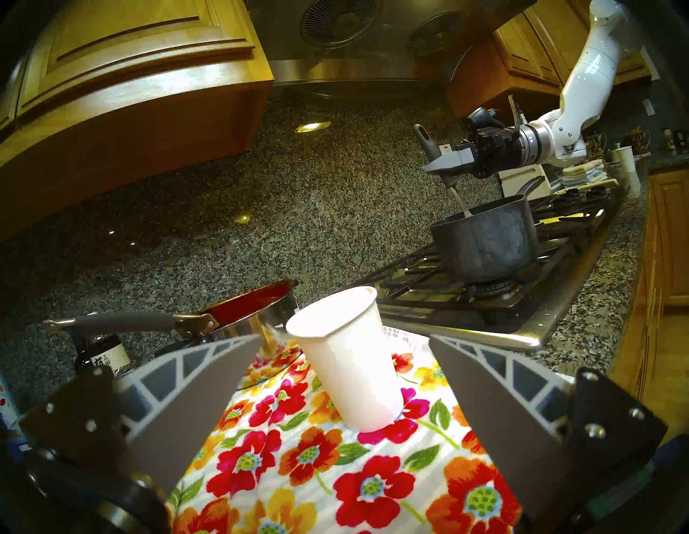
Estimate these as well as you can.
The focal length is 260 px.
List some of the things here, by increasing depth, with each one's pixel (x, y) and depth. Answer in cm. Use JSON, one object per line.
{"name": "white paper cup", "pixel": [341, 334], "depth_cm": 18.4}
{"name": "floral cloth", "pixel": [281, 458], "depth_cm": 21.2}
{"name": "gas stove", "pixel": [520, 311], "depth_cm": 26.9}
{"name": "dark metal pot", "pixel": [500, 239], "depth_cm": 32.2}
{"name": "dark metal pot", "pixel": [264, 311], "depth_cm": 37.6}
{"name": "folded towel stack", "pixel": [593, 171], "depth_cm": 88.6}

